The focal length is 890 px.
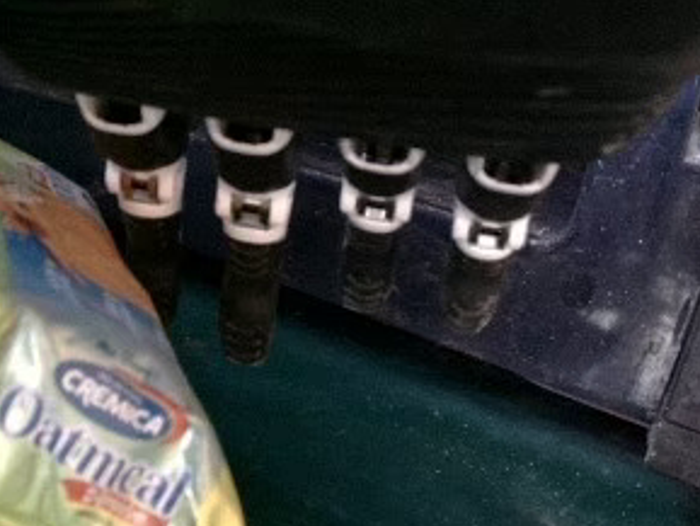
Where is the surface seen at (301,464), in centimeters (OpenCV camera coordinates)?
(-1.0, 4.2, 18.3)

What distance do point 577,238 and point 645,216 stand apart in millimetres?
18

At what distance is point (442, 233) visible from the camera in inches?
9.28

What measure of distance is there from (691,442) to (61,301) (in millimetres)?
137

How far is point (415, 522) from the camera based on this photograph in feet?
0.558

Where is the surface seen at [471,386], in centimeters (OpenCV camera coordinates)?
(3.4, 3.5, 24.9)

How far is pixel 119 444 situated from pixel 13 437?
0.040 ft

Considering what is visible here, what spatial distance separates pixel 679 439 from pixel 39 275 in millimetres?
138

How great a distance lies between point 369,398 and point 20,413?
0.139 meters

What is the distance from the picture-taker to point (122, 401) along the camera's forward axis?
9.9cm

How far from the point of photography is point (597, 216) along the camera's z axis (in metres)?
0.215

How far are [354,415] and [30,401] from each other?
0.128m

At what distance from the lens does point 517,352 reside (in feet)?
0.755

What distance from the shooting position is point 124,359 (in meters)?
0.103

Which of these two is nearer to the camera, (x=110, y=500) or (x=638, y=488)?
(x=110, y=500)

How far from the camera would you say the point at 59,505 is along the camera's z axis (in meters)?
0.094

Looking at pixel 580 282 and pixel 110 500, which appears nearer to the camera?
pixel 110 500

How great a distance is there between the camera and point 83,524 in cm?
9.4

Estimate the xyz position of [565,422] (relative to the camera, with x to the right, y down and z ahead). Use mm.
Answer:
(60, 44, 238)

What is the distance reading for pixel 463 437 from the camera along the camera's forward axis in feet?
0.706
